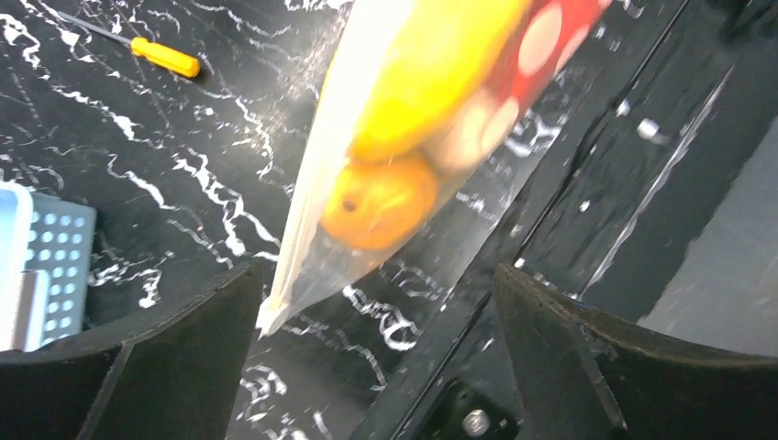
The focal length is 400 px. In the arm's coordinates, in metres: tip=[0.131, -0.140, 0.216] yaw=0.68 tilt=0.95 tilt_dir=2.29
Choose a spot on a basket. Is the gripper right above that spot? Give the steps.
Basket: at (46, 266)
Spot straight below the gripper: (393, 261)
Offset right in the picture ≈ -0.280 m
Offset up in the picture ≈ -0.004 m
Picture right, in the arm's axes = (cos(yaw), sin(yaw)) = (cos(0.68), sin(0.68)) = (0.778, 0.629)
Picture up, in the arm's axes = (-sin(yaw), cos(yaw)) = (-0.629, 0.778)
Move = offset right × picture right + offset up × picture up = -0.280 × (0.778, 0.629) + (-0.004) × (-0.629, 0.778) = (-0.215, -0.179) m
New position = tip + move = (0.131, -0.140) + (-0.215, -0.179) = (-0.084, -0.319) m
Length of the move = √((-0.215)² + (-0.179)²) = 0.280 m
Lined up (within 0.02 m)? 0.280 ≥ 0.02, so no
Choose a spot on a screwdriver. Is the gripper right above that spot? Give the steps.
Screwdriver: at (165, 60)
Spot straight below the gripper: (393, 261)
Offset right in the picture ≈ -0.212 m
Offset up in the picture ≈ 0.187 m
Picture right, in the arm's axes = (cos(yaw), sin(yaw)) = (cos(0.68), sin(0.68)) = (0.778, 0.629)
Picture up, in the arm's axes = (-sin(yaw), cos(yaw)) = (-0.629, 0.778)
Move = offset right × picture right + offset up × picture up = -0.212 × (0.778, 0.629) + 0.187 × (-0.629, 0.778) = (-0.283, 0.012) m
New position = tip + move = (0.131, -0.140) + (-0.283, 0.012) = (-0.152, -0.128) m
Length of the move = √((-0.283)² + 0.012²) = 0.283 m
Lined up (within 0.02 m)? 0.283 ≥ 0.02, so no
